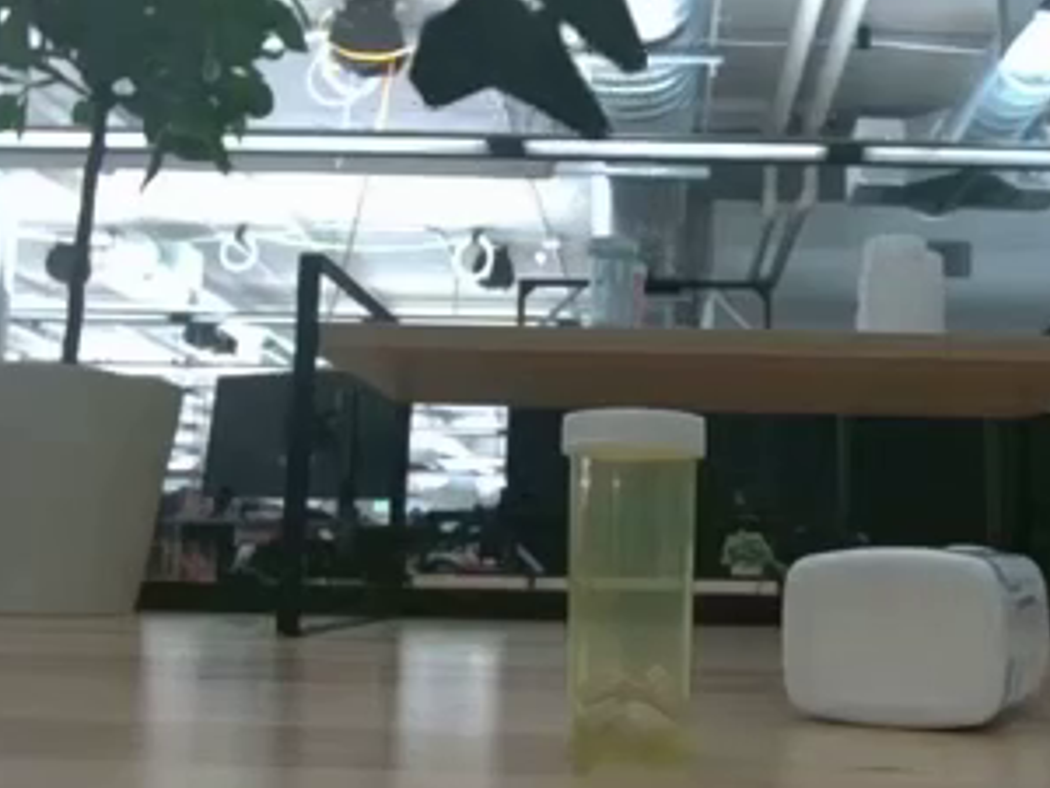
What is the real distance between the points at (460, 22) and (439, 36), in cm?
1.8
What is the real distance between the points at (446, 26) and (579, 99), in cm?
7.2
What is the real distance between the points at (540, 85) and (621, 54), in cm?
5.8
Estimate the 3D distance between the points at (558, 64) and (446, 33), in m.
0.06
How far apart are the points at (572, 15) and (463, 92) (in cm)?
12.5
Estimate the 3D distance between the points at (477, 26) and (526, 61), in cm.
2.9
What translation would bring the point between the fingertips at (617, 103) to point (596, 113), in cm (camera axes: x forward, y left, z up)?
2.1, 1.0, 0.2
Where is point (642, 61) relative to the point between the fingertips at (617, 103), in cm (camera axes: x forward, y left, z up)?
-2.2, -1.1, 1.0
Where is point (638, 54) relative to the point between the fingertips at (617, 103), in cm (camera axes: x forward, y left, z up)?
-2.2, -0.9, 1.3
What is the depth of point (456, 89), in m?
0.57
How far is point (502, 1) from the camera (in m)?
0.52
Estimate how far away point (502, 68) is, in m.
0.51
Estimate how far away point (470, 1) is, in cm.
51.4
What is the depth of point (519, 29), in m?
0.52
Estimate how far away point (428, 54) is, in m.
0.53
